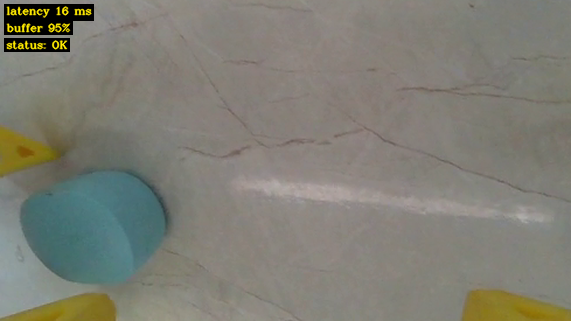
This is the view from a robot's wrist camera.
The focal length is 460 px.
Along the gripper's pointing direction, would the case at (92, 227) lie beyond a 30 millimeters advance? Yes.
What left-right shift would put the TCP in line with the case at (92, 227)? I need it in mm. 69 to the left
